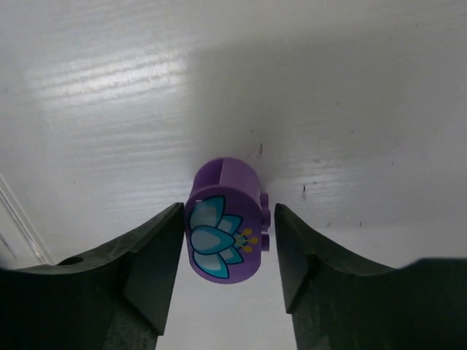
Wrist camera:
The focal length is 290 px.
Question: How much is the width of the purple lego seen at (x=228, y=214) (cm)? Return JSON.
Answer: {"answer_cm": 4.2}

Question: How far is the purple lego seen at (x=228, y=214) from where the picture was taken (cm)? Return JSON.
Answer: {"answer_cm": 13.8}

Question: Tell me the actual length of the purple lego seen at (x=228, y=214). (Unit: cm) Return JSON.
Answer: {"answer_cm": 6.9}

